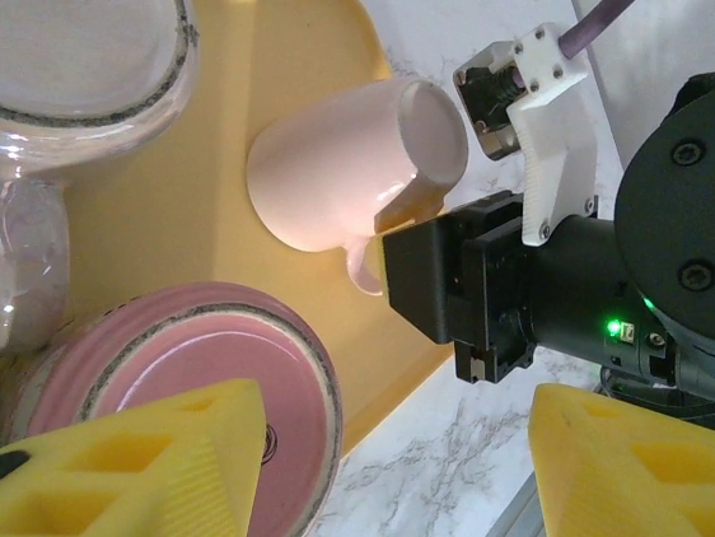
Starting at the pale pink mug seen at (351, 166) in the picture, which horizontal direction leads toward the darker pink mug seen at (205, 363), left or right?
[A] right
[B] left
[B] left
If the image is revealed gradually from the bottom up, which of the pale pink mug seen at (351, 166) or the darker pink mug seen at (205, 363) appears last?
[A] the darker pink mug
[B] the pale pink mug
[B] the pale pink mug
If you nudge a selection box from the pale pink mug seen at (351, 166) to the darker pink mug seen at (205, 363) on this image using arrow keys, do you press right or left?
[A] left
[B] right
[A] left
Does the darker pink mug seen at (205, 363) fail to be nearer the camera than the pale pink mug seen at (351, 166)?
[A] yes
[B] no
[B] no
